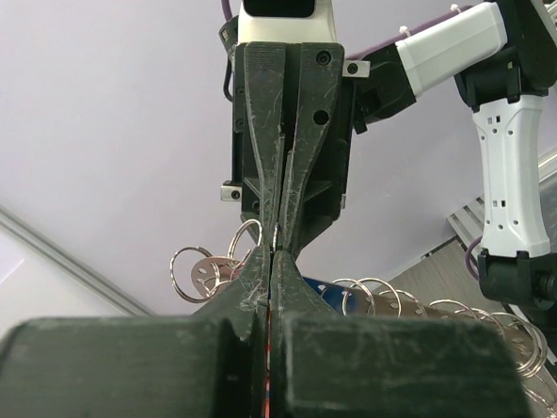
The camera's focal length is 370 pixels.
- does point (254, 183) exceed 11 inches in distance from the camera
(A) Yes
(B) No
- B
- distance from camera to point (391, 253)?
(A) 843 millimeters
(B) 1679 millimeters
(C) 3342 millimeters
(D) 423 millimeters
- A
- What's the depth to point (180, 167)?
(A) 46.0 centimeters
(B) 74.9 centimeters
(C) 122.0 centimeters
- B
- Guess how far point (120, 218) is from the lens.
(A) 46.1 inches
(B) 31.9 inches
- B
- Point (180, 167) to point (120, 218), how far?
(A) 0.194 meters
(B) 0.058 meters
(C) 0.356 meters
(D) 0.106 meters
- A
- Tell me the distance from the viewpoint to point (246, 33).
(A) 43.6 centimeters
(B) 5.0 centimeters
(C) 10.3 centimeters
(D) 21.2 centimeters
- D
